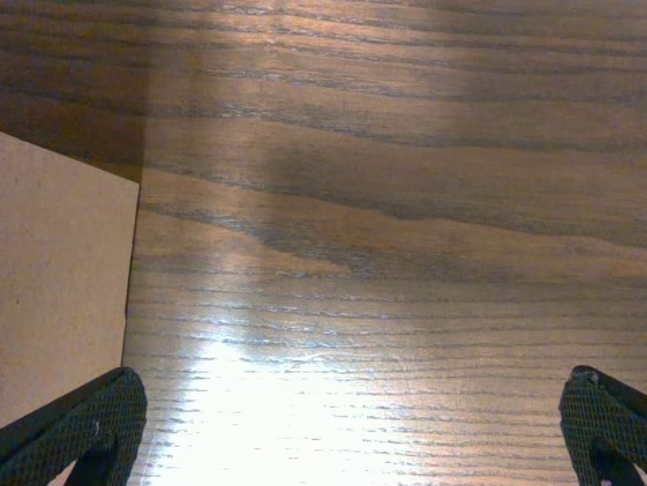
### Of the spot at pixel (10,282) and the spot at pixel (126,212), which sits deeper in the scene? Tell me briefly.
The spot at pixel (126,212) sits farther back.

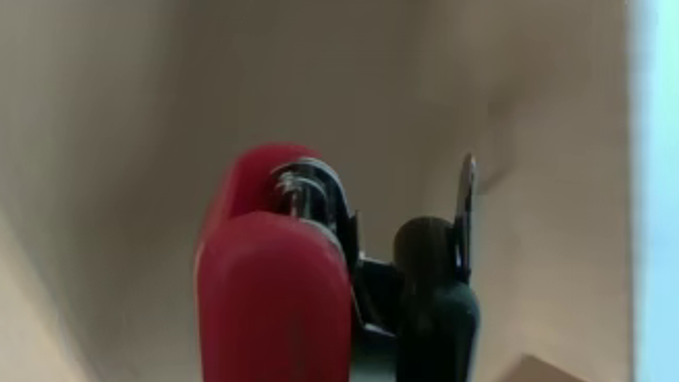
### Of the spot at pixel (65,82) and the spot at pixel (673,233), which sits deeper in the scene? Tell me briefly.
The spot at pixel (673,233) sits farther back.

